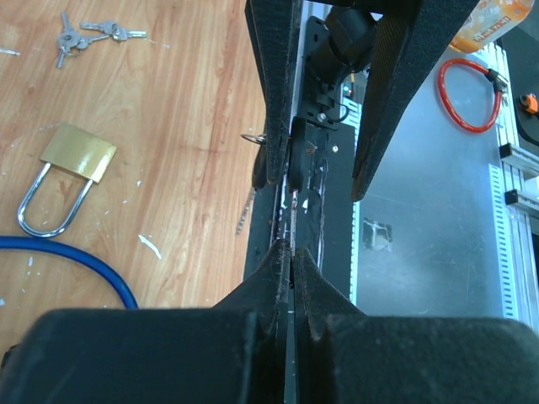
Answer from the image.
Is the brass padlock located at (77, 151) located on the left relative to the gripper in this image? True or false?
True
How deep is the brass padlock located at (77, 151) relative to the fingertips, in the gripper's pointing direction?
0.191 m
